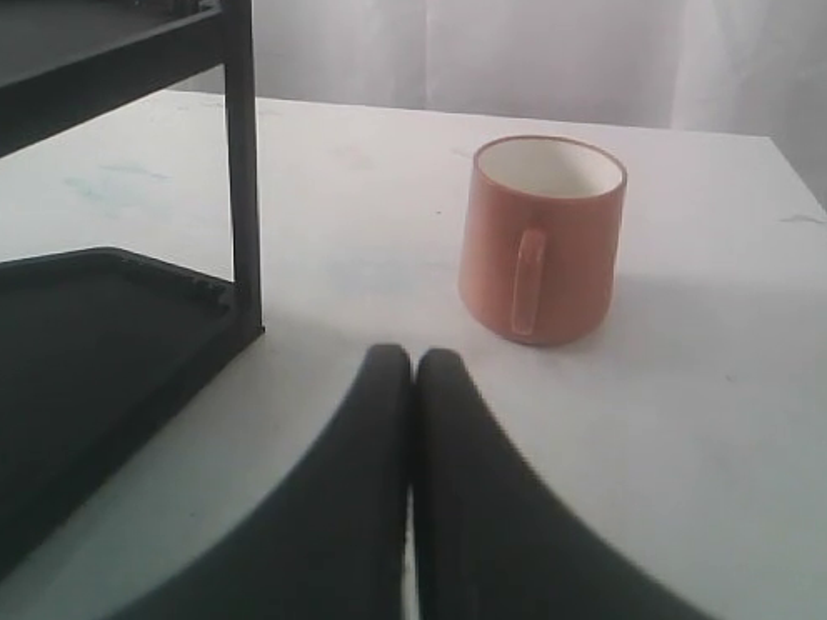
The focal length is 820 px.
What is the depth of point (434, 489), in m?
0.09
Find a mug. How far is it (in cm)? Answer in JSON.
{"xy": [512, 292], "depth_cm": 42.4}
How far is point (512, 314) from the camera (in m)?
0.43
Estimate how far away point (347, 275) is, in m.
0.50
